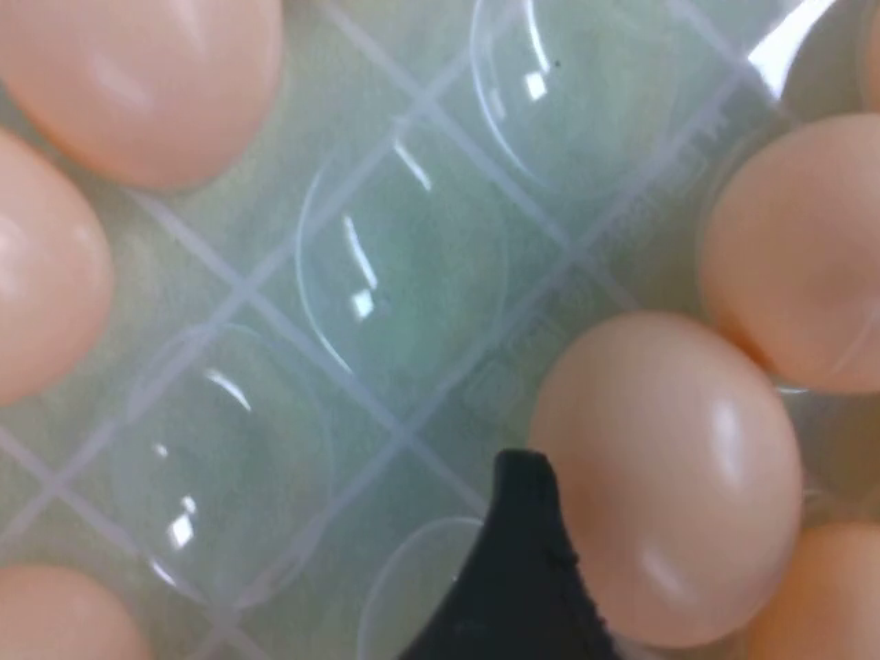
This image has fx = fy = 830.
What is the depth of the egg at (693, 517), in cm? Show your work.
Physical span ≈ 5.1 cm
Endpoints: (614, 319), (738, 627)
Span in pixels = √((738 - 614)² + (627 - 319)²) = 332 px
Depth = focal length · physical span / span in pixels = 830 · 5.1 / 332 = 12.8 cm
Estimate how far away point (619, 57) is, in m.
0.158
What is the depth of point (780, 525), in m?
0.127
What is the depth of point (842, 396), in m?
0.163
